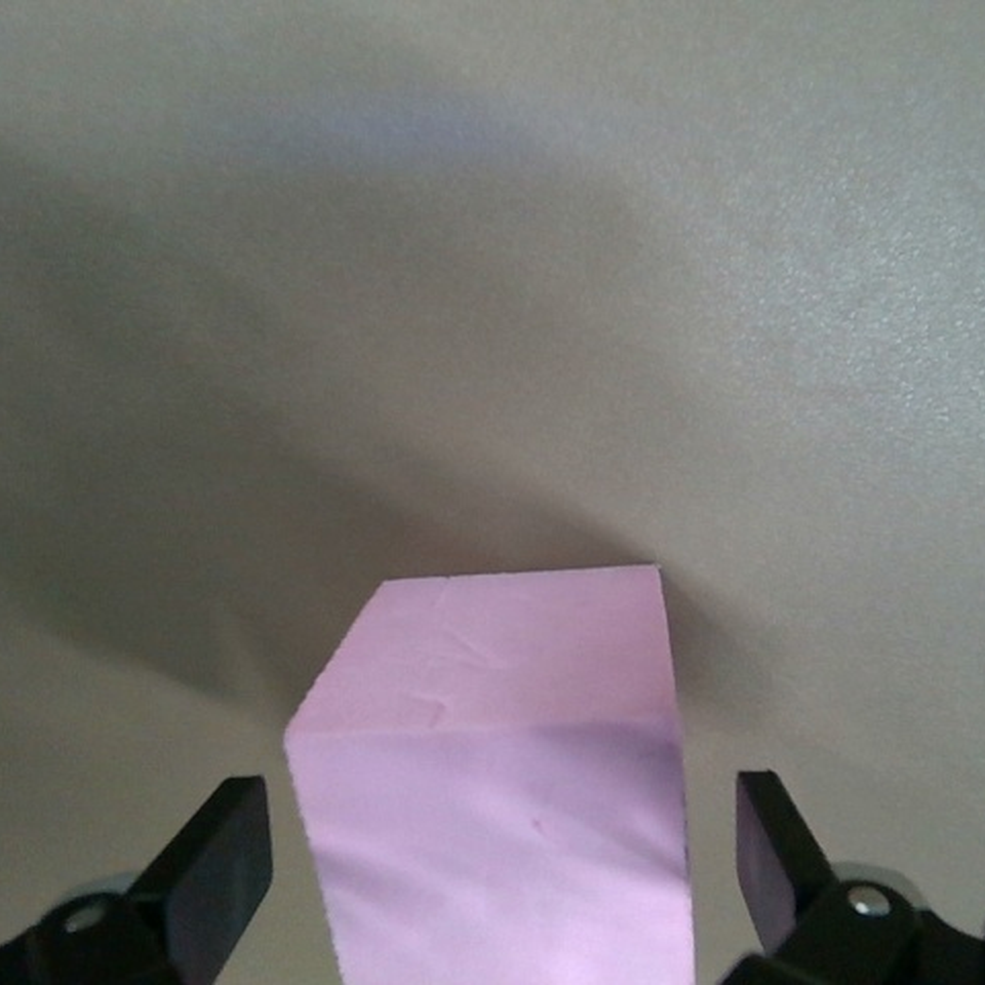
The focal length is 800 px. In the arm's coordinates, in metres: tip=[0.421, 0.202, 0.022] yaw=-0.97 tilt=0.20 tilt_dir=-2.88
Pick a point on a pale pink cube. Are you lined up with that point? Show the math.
Pale pink cube: pixel (495, 791)
Where the gripper would land: (504, 784)
Offset right in the picture ~ 0.002 m
Offset up in the picture ~ 0.023 m
Picture right, in the arm's axes = (cos(yaw), sin(yaw)) = (cos(-0.97), sin(-0.97)) = (0.565, -0.825)
Picture up, in the arm's axes = (-sin(yaw), cos(yaw)) = (0.825, 0.565)
Move = offset right * picture right + offset up * picture up = 0.002 * (0.565, -0.825) + 0.023 * (0.825, 0.565) = (0.020, 0.011) m
Target = tip + move = (0.421, 0.202) + (0.020, 0.011) = (0.441, 0.213) m
Distance to move = sqrt(0.020**2 + 0.011**2) = 0.023 m
Lined up (within 0.02 m)? 0.023 >= 0.02, so no
